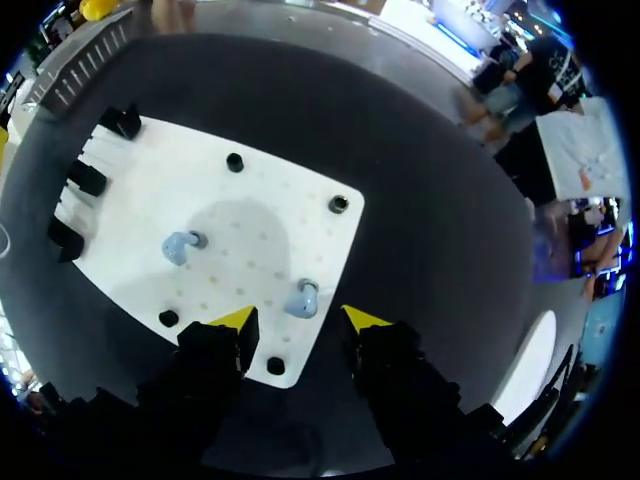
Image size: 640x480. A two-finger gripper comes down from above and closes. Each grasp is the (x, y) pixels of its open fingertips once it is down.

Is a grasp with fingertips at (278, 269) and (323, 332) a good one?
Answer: Yes

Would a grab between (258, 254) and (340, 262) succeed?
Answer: No

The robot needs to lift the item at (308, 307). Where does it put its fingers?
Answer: [[284, 281], [322, 317]]

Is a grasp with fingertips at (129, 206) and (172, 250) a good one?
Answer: No

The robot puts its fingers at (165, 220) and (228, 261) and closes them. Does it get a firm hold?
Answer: Yes

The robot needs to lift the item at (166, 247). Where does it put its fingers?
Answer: [[164, 239], [217, 257]]

